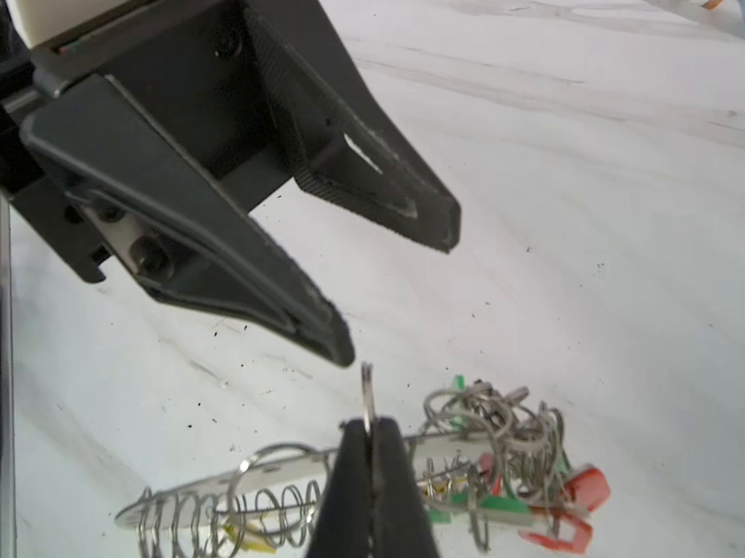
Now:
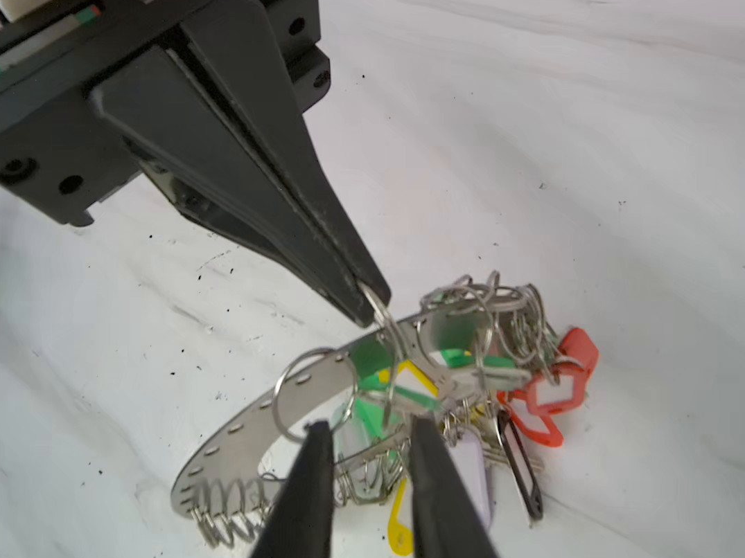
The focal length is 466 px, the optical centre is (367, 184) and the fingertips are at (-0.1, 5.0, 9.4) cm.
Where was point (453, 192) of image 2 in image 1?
[448, 254]
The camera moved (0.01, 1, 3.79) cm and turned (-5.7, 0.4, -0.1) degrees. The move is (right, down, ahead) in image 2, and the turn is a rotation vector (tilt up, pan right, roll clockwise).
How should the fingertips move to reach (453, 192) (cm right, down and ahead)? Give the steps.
In image 1: (448, 254)
Lens distortion: small, but non-square pixels can throw off triangulation
Depth by eye: about 34.1 cm
Right of the camera = (x - centre x) * depth / focal length = (453 - 367) * 34.1 / 466 = 6.3 cm
Down from the camera = (y - centre y) * depth / focal length = (192 - 184) * 34.1 / 466 = 0.6 cm
Offset = (right, down, depth) - fingertips = (6.3, 0.6, 34.1) - (-0.1, 5.0, 9.4) = (6.4, -4.4, 24.7) cm
Is that point where the fingertips would close? no
